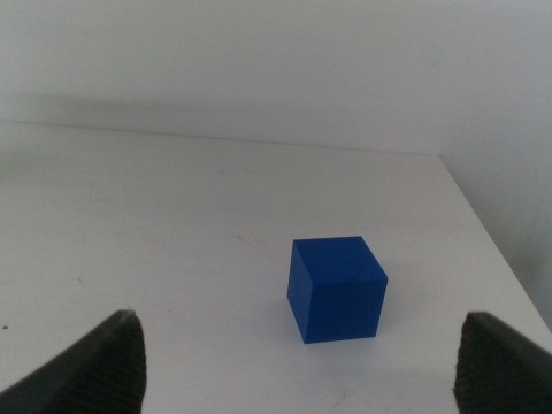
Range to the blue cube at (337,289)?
~32.5 centimeters
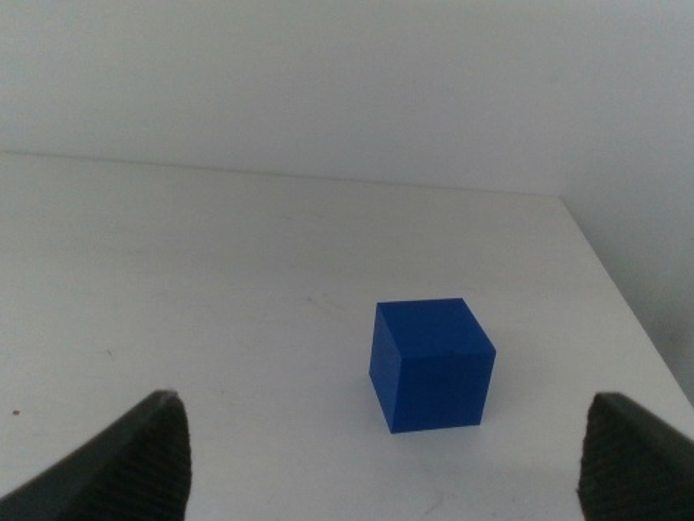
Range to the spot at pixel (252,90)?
~60.9 centimeters
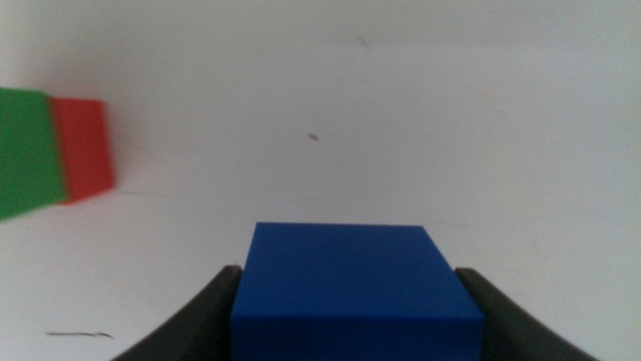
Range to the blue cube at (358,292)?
~10.7 centimeters
